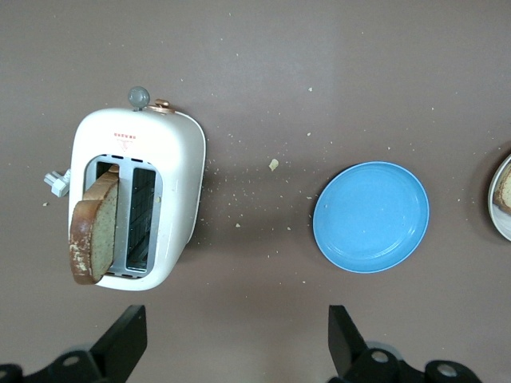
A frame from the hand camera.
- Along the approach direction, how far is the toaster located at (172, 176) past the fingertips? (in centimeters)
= 19
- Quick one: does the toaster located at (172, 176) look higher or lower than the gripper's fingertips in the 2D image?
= higher
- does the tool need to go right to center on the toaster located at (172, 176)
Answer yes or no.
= no
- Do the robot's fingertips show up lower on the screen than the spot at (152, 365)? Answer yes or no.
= no
